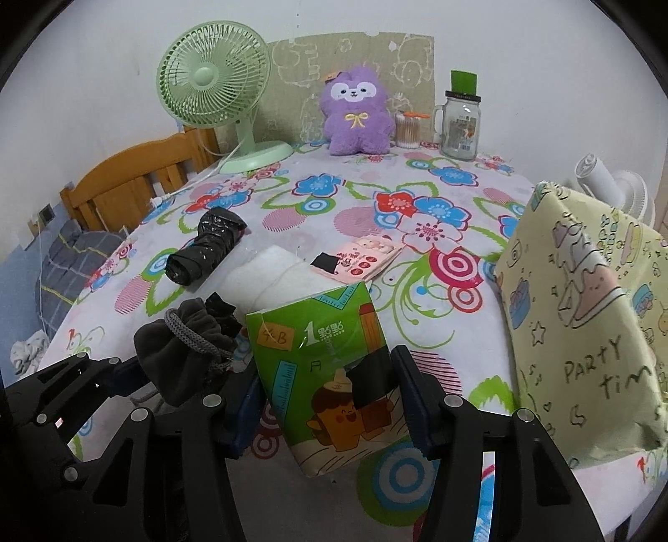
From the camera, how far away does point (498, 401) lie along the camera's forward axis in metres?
0.121

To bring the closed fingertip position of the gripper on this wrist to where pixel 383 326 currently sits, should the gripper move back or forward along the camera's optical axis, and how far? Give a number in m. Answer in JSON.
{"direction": "forward", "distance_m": 0.043}

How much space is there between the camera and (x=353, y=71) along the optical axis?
412mm

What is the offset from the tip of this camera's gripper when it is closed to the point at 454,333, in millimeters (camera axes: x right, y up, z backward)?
(83, 4, -31)

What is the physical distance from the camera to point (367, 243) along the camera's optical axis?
218 millimetres

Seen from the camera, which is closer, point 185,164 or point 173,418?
point 173,418

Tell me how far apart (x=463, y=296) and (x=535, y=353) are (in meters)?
0.082

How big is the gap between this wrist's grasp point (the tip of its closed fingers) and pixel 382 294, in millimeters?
78

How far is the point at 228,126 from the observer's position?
541mm

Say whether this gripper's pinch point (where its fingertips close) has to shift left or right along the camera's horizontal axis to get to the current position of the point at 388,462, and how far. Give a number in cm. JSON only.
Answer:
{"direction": "right", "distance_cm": 2.8}

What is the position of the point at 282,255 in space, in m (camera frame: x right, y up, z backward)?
(-0.037, 0.023, -0.193)

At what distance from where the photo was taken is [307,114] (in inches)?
20.18

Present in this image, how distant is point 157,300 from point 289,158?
38.6 centimetres

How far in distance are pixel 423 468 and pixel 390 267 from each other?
15.6 cm

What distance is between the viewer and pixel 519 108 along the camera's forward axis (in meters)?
0.390

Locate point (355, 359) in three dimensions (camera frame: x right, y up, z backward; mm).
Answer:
(9, -27, -93)

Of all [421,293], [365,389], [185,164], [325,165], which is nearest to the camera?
[365,389]

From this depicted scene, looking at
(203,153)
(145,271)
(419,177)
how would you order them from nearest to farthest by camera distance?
(145,271) < (419,177) < (203,153)

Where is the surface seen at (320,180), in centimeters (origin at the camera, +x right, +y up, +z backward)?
(-1.7, 15.6, -35.8)

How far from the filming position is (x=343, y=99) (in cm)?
39.9

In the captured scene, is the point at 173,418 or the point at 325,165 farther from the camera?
the point at 325,165

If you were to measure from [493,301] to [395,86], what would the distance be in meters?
0.532

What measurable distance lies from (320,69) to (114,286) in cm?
58.1

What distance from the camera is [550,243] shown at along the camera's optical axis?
10.0cm

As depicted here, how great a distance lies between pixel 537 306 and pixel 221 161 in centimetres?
58.5

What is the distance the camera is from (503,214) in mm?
265

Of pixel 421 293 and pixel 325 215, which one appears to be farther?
pixel 325 215
